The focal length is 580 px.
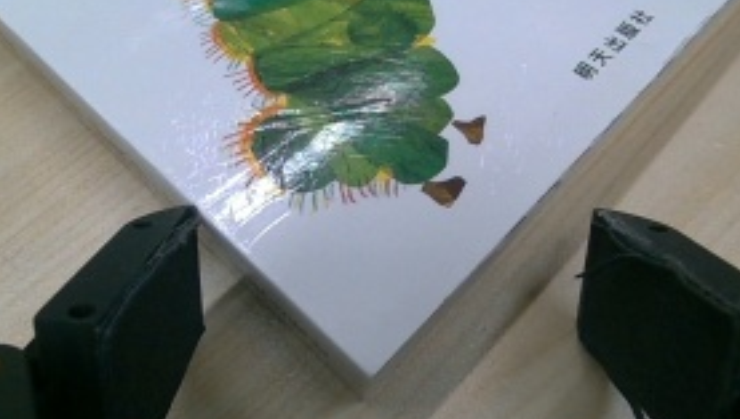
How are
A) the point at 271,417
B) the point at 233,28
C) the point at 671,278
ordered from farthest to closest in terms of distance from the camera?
the point at 233,28, the point at 271,417, the point at 671,278

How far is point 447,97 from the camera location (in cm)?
11.1

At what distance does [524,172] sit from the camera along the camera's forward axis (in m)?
0.103

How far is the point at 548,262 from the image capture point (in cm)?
11.3

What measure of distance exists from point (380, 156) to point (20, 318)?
0.072 metres

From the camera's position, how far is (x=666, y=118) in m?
0.131

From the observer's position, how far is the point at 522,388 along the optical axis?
0.331 ft

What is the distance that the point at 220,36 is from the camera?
0.382 feet

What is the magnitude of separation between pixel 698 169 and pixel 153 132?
0.363ft

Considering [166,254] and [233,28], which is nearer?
[166,254]

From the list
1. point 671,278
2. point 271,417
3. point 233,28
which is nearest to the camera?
point 671,278

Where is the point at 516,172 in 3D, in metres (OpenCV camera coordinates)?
(0.026, -0.007, 0.103)

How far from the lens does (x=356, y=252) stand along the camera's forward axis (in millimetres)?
95

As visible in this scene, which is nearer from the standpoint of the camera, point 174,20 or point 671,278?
point 671,278

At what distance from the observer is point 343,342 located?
8.8 cm

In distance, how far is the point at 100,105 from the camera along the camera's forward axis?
0.108 metres

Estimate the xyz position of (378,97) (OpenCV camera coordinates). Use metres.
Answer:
(0.001, -0.021, 0.110)

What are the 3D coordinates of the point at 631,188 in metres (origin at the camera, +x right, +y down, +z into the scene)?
(0.054, -0.004, 0.122)

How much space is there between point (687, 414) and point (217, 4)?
0.110 m

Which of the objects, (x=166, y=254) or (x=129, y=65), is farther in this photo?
(x=129, y=65)

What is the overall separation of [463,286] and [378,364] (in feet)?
0.069

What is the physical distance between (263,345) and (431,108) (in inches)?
2.10

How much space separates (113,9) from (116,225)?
0.150 ft
